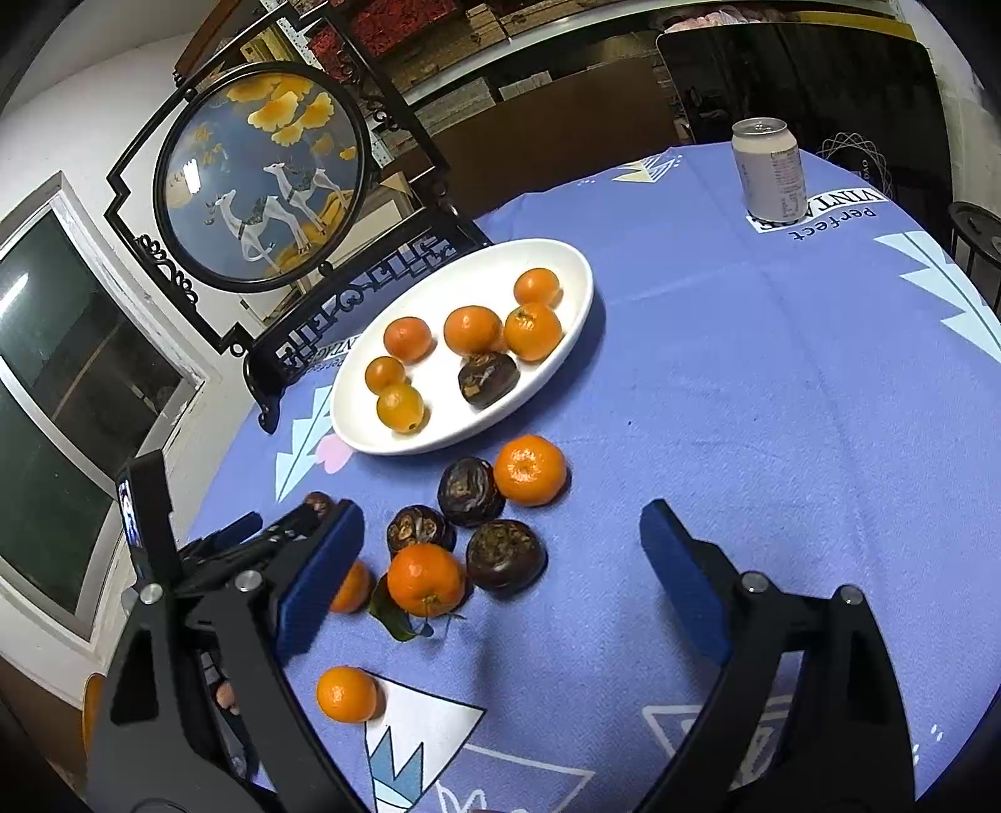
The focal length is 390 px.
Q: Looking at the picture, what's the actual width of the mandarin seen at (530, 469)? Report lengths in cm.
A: 3.8 centimetres or so.
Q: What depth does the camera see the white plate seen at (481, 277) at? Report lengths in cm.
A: About 39.1 centimetres from the camera.
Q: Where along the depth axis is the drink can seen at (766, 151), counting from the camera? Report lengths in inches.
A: The depth is 8.1 inches.
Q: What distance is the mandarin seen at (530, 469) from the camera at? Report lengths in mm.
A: Estimated at 194 millimetres.
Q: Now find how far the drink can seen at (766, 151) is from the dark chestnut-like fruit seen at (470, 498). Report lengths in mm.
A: I'd say 343 millimetres.
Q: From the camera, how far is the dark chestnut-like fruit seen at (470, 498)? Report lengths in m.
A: It's about 0.207 metres away.
